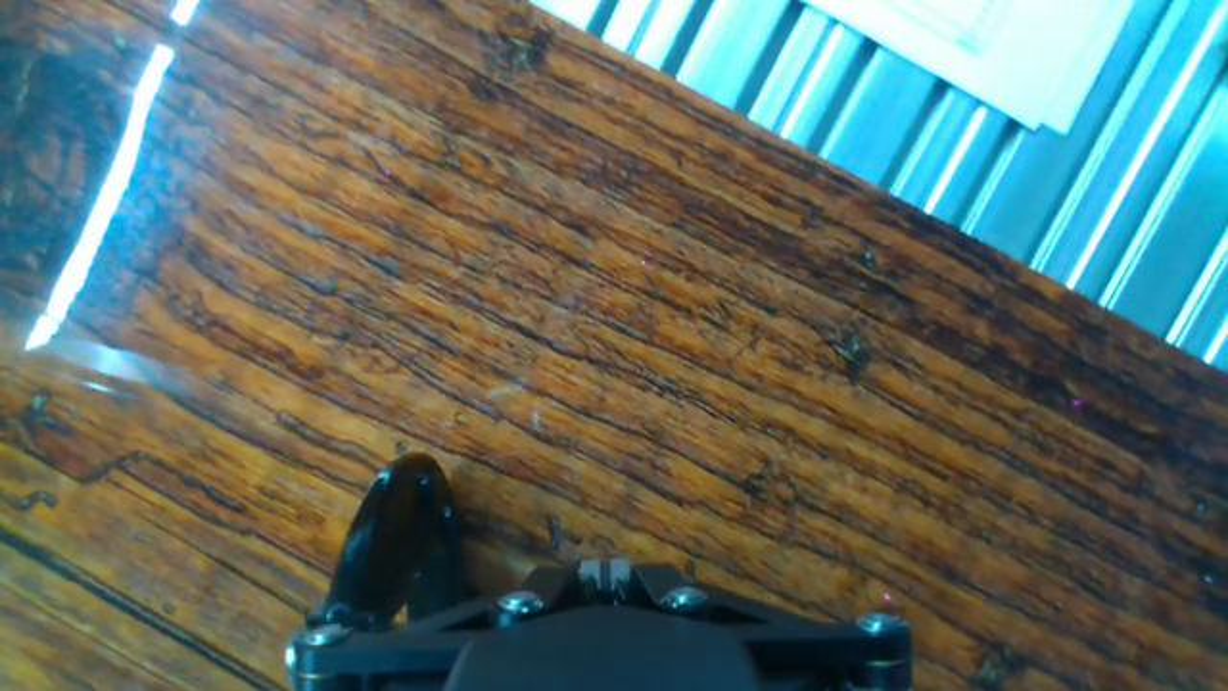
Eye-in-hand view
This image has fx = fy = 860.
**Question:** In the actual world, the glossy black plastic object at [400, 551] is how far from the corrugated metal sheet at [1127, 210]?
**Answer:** 37.3 centimeters

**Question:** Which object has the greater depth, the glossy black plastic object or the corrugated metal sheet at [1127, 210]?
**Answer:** the corrugated metal sheet

